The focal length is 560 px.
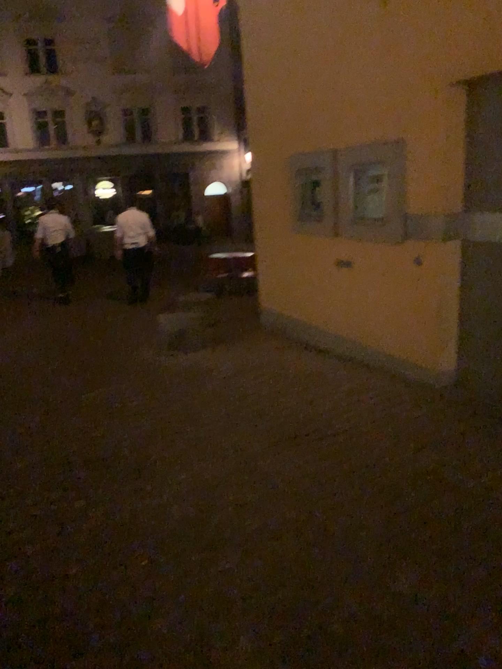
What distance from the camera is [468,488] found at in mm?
2762

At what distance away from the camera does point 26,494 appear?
9.67 ft

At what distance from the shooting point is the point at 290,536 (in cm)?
250

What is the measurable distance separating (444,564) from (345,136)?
3.23 meters

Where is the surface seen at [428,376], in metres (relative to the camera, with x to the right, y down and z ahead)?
(1.30, 0.36, 4.04)

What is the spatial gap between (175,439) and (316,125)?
2840mm

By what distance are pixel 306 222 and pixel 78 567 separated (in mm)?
3308

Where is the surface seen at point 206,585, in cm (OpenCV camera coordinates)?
(-17, 102, 219)

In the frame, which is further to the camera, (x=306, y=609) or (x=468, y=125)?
(x=468, y=125)

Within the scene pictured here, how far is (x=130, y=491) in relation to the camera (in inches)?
116

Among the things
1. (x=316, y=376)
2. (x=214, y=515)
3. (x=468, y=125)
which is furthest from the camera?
(x=316, y=376)

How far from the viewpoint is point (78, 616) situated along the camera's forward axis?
6.70 feet

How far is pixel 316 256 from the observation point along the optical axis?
15.8ft

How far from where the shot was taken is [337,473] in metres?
3.03

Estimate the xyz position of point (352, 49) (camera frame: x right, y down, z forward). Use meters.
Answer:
(0.74, -2.00, 4.01)

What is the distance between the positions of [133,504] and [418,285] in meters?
2.45

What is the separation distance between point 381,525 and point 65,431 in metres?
2.25

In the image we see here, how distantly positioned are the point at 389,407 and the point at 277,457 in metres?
0.99

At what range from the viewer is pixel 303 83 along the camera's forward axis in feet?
15.7

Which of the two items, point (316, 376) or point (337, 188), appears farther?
point (316, 376)

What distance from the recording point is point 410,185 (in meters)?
3.82

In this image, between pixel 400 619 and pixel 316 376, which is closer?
pixel 400 619

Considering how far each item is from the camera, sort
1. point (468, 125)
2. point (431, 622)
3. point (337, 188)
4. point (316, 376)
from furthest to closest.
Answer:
point (316, 376), point (337, 188), point (468, 125), point (431, 622)
